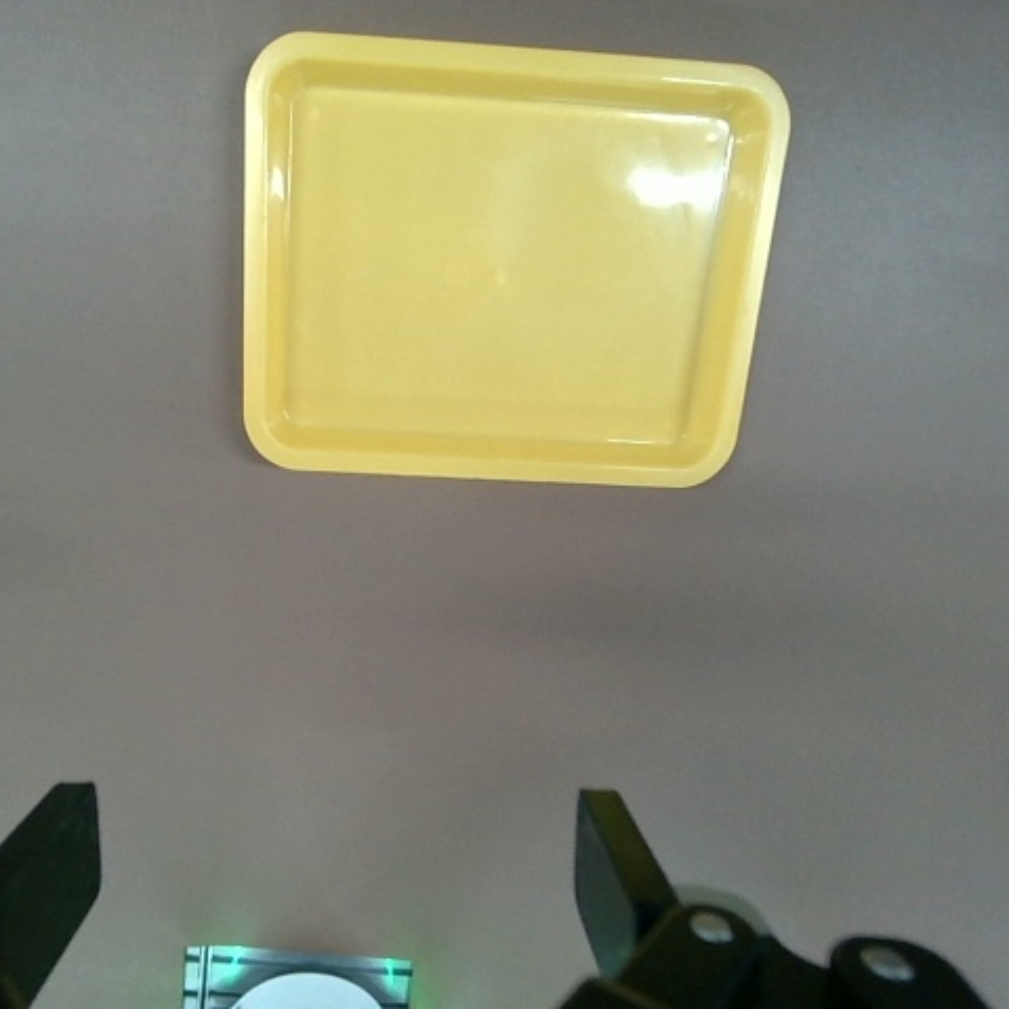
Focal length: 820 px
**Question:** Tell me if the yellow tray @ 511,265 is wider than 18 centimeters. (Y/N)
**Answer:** Y

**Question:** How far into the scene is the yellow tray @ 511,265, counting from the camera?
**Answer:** ~54.1 centimeters

